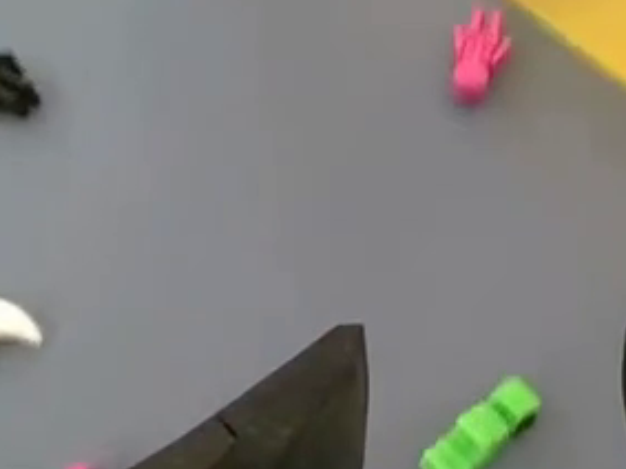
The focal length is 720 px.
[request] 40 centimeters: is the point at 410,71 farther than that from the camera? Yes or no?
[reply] no
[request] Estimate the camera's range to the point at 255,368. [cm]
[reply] 20.3
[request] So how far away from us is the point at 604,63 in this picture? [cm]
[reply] 22.5
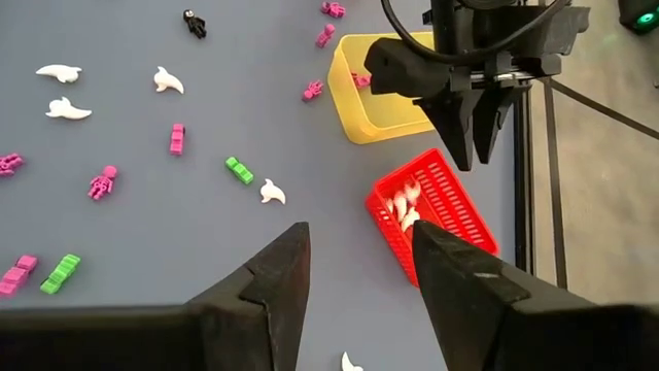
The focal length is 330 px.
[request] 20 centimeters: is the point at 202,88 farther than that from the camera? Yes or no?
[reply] yes
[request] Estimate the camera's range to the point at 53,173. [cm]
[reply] 31.4
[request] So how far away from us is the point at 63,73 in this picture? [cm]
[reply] 33.2
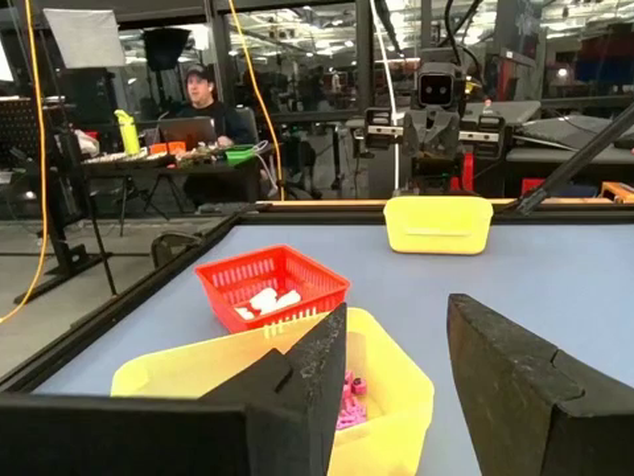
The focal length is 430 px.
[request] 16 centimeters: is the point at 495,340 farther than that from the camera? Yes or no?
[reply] no
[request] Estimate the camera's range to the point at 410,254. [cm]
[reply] 61.5
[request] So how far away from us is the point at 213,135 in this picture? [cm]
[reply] 233.9
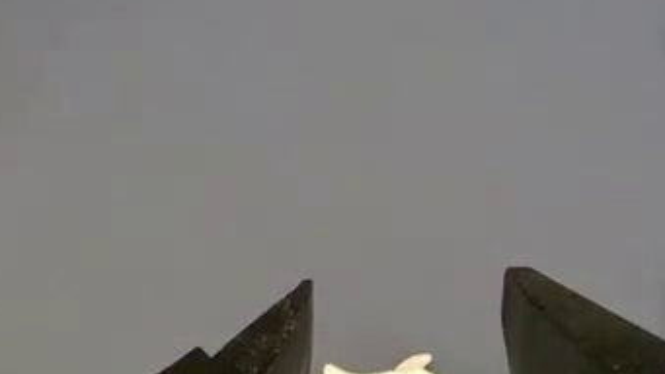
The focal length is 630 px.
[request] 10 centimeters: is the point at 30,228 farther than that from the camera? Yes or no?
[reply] yes
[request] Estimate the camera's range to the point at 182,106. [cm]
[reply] 22.0
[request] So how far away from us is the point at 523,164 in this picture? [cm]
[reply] 19.6
